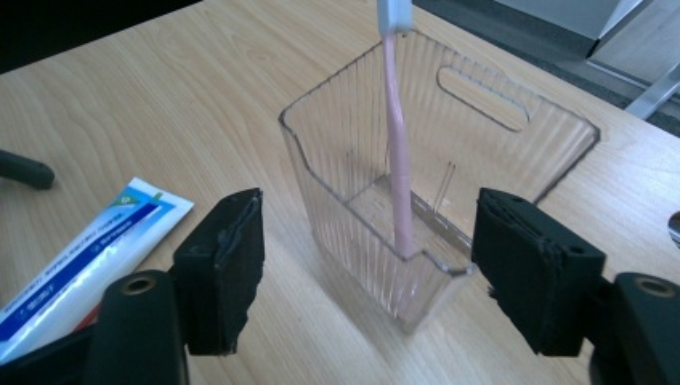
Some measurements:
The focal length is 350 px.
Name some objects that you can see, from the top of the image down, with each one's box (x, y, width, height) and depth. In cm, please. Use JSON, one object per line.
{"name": "clear plastic container", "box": [279, 32, 319, 300], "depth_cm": 18.9}
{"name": "toothpaste tube", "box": [0, 178, 192, 186], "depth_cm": 20.4}

